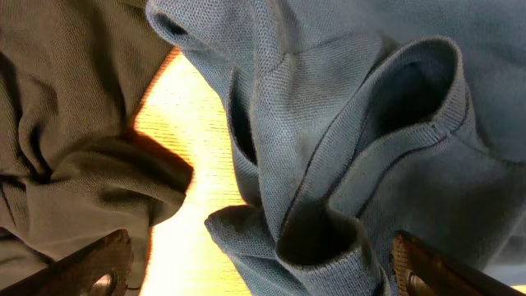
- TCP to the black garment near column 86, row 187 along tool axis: 4.7 cm
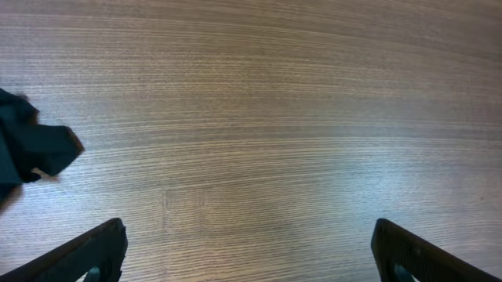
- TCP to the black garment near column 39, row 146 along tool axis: 12.5 cm
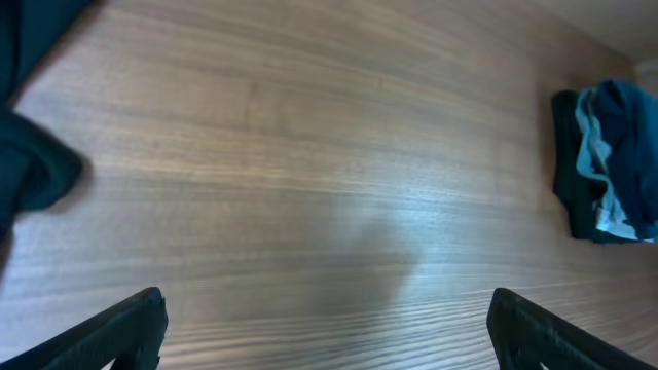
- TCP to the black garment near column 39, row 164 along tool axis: 13.0 cm
